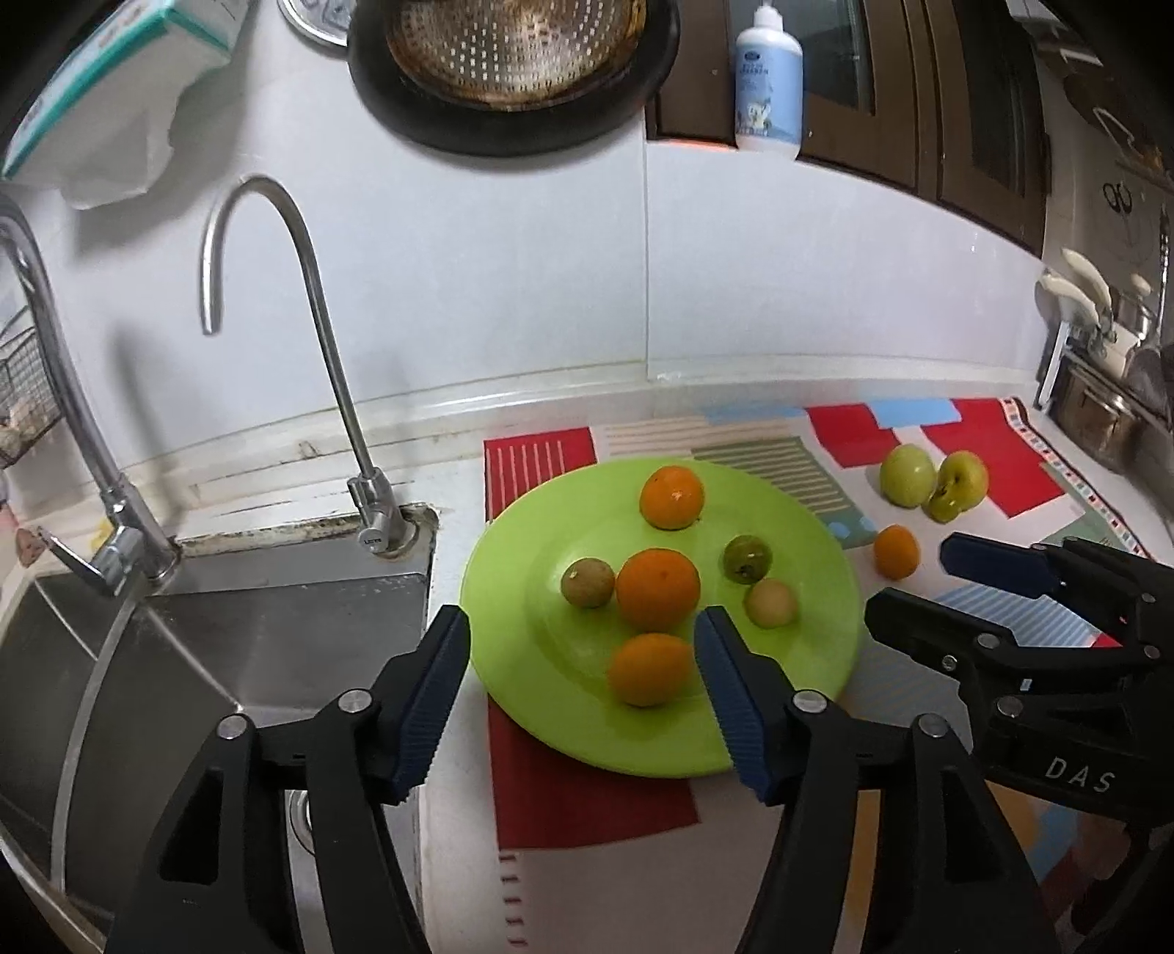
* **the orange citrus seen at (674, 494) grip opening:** 40 mm
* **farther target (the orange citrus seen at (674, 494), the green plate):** The orange citrus
